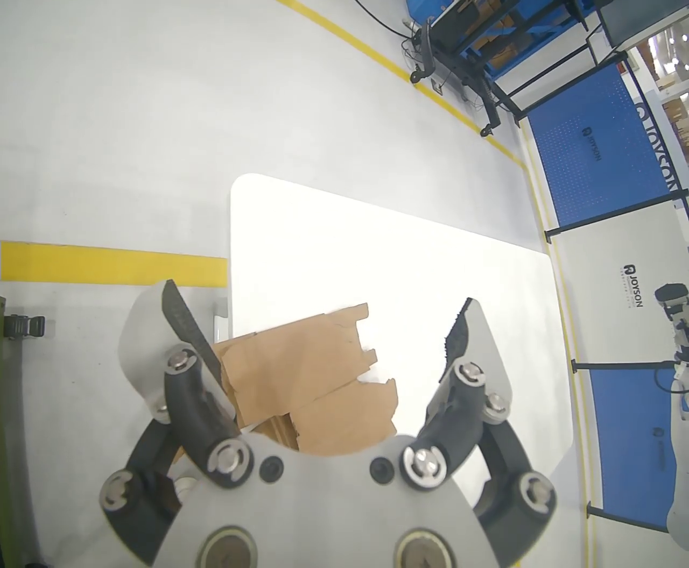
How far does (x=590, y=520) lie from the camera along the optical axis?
2.21 meters

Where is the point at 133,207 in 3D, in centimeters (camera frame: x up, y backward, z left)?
(23.6, -72.2, 56.7)

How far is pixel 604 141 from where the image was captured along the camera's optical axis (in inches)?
91.34

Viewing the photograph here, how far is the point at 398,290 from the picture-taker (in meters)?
0.36

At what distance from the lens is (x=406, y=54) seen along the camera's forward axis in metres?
1.79

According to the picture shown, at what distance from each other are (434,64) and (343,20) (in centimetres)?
65.3

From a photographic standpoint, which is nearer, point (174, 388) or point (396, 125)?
point (174, 388)

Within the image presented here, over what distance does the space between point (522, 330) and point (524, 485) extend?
68.0cm

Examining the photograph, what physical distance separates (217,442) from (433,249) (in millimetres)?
431

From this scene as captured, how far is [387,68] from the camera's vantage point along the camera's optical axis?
5.242ft

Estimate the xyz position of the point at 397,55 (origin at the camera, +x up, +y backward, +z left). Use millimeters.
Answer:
(1635, -1715, -476)

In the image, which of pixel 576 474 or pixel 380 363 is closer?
pixel 380 363

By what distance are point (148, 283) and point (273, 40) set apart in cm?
122.7

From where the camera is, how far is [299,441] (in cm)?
23.0

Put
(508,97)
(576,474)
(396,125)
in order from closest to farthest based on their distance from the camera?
(396,125), (576,474), (508,97)

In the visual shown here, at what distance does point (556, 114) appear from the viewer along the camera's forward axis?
268.1cm

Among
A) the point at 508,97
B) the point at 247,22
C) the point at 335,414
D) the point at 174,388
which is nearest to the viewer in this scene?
the point at 174,388

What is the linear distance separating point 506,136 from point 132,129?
3.38 m

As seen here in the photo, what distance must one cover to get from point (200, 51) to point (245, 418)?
1.28m

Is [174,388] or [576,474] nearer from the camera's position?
[174,388]

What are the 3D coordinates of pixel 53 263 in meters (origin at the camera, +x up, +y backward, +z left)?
(0.063, -0.604, 0.698)

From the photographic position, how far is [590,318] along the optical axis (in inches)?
95.39

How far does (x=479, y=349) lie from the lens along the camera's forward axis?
0.10m
